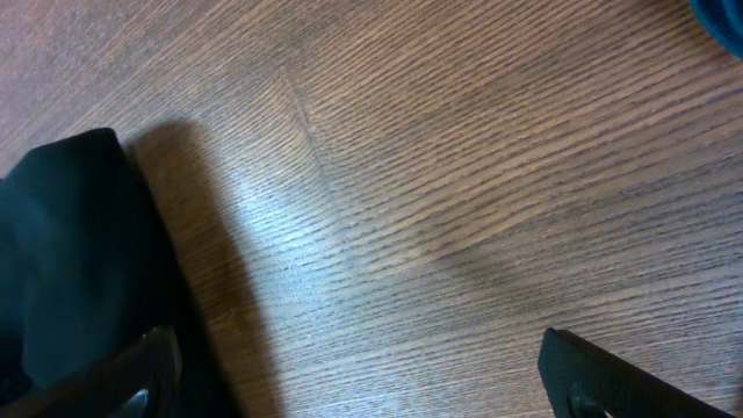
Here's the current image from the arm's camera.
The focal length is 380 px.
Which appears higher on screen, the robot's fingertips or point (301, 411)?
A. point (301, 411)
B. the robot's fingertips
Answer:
B
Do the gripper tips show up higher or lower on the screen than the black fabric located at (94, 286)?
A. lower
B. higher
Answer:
A
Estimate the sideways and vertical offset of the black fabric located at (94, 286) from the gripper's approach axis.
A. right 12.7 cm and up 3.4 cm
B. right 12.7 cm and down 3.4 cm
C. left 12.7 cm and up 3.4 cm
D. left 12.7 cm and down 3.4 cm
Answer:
D
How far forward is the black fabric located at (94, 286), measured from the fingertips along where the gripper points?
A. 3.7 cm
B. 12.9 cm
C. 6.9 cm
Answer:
C
